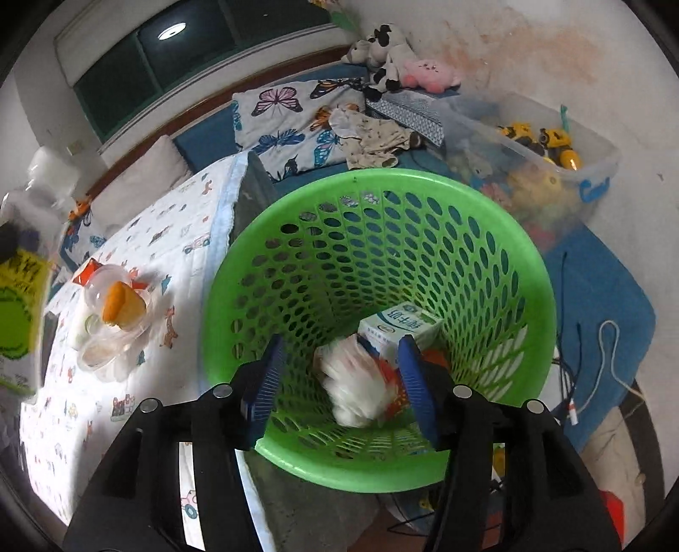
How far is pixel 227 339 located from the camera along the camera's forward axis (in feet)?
0.598

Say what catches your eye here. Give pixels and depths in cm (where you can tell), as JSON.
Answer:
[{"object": "milk carton", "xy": [403, 327], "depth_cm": 30.8}, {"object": "green mesh basket", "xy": [425, 183]}, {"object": "butterfly pillow", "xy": [289, 119], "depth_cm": 94.4}, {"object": "printed blanket", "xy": [170, 238], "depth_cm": 33.4}]

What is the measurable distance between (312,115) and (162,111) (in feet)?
4.343

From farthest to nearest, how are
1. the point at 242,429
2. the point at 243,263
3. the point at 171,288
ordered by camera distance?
the point at 171,288, the point at 243,263, the point at 242,429

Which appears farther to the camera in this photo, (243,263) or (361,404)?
(361,404)

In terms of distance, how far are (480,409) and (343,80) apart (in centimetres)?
126.1

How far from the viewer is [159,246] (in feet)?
1.090

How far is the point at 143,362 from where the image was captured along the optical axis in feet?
0.654

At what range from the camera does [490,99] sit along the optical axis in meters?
0.570

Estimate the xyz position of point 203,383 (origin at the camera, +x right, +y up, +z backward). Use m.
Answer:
(-0.107, -0.085, -0.169)

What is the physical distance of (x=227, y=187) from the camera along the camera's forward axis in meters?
0.374

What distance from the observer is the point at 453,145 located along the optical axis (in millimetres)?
585

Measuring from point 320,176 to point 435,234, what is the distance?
0.742 meters

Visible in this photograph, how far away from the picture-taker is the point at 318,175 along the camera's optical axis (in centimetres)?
92.4

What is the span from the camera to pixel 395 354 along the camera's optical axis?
0.926 ft

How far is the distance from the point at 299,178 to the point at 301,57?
1067mm

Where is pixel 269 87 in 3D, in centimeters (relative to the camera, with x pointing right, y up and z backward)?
(-31.4, 80.8, -89.5)

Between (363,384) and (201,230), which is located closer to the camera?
(363,384)
